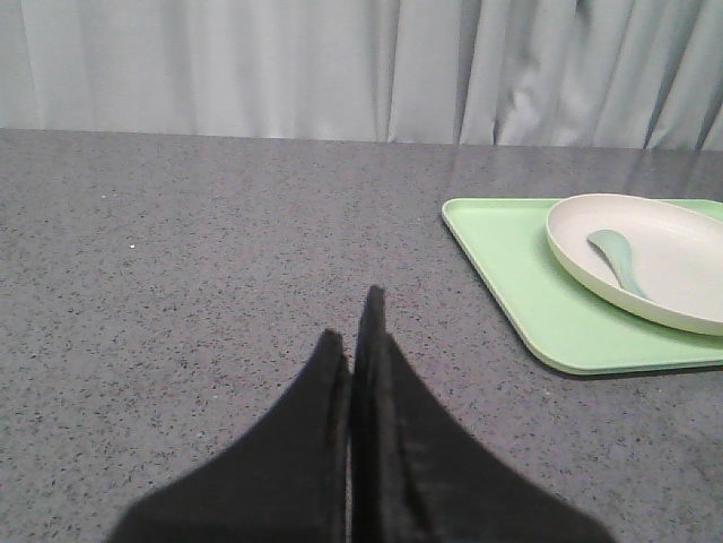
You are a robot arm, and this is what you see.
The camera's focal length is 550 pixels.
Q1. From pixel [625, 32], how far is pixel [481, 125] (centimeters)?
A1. 22.9

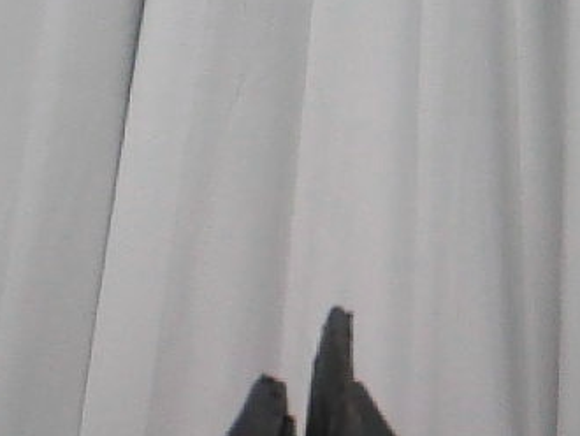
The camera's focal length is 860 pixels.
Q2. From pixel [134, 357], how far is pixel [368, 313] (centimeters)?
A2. 22.1

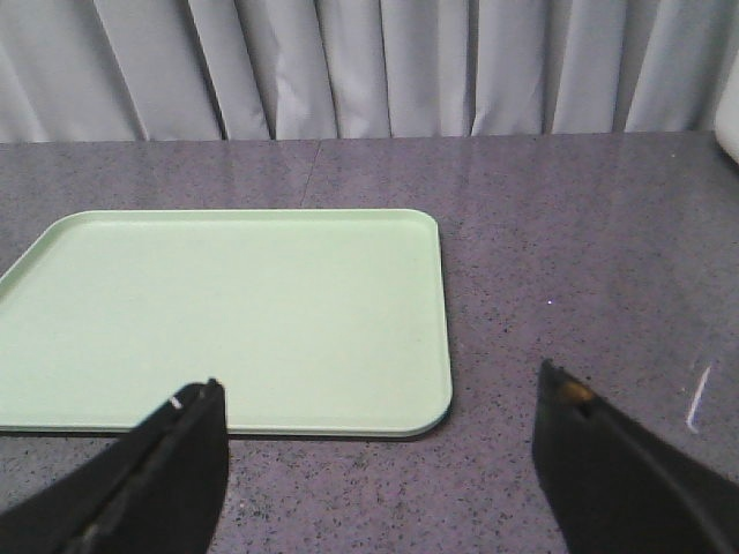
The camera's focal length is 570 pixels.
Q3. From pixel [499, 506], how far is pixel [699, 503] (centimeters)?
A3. 27.0

